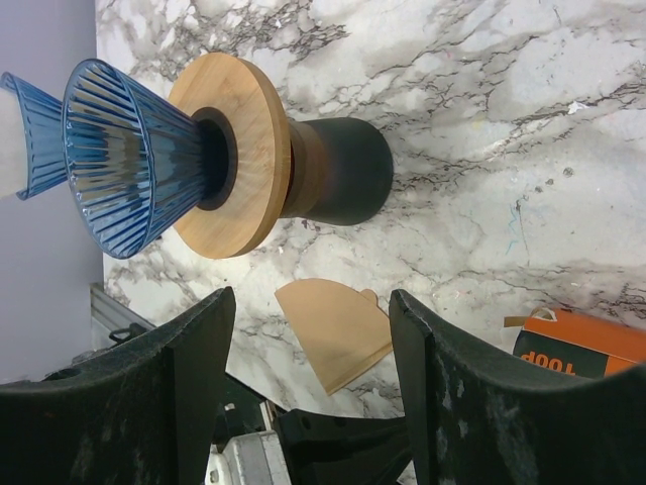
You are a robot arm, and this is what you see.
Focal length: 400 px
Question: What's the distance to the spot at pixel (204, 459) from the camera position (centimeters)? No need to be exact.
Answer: about 11 centimeters

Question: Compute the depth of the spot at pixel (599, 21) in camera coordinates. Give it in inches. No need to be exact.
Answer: about 9 inches

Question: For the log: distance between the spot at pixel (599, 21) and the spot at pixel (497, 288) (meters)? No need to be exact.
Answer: about 0.17 meters

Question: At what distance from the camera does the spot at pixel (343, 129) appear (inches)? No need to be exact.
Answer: about 12 inches

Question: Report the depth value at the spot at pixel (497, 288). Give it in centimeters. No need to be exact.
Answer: about 27 centimeters

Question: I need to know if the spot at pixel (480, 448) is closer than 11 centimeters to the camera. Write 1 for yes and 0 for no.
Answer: 1

